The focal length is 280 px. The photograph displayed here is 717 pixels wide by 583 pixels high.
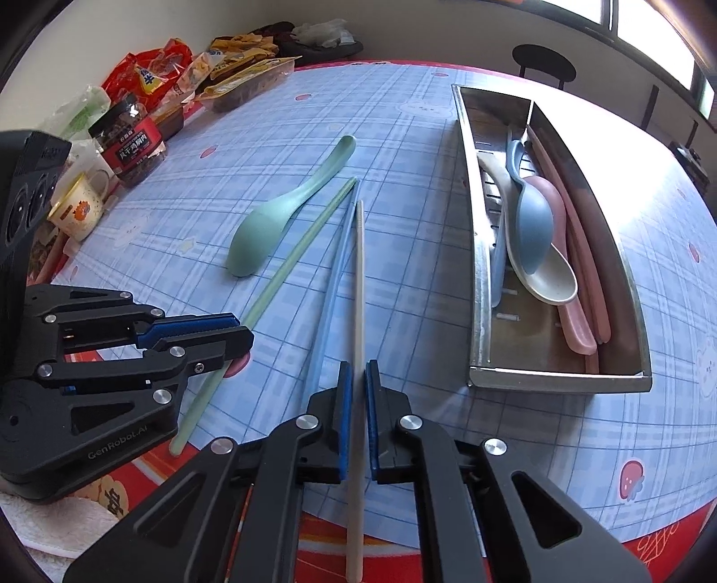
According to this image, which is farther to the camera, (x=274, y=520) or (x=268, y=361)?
(x=268, y=361)

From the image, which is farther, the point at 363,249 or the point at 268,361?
the point at 363,249

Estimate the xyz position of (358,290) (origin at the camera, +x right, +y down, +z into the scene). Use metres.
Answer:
(0.001, -0.004, 0.153)

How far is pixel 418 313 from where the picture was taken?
0.466 feet

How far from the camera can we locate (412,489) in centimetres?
10.1

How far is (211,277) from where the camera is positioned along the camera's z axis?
0.18m

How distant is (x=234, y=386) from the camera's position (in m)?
0.14

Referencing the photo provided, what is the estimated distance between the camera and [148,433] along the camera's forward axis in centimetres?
6.3

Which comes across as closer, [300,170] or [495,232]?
[495,232]

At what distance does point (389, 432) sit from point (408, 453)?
0.033ft

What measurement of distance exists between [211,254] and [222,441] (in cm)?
15.9

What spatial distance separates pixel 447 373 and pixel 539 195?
0.11 meters

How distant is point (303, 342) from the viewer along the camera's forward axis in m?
0.14

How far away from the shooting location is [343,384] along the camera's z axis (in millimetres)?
104

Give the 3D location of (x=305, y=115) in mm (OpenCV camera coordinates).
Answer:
(-63, -226, 283)

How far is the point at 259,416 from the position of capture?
127 millimetres

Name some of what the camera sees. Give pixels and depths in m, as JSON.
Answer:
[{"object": "cream chopstick", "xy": [360, 278], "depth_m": 0.156}, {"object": "blue chopstick", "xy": [332, 278], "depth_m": 0.158}, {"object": "green chopstick", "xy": [287, 265], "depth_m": 0.170}, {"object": "cream spoon", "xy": [556, 283], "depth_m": 0.115}, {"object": "metal tray", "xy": [475, 314], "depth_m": 0.095}, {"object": "blue spoon", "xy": [533, 229], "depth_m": 0.111}]

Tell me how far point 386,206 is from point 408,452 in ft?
0.51
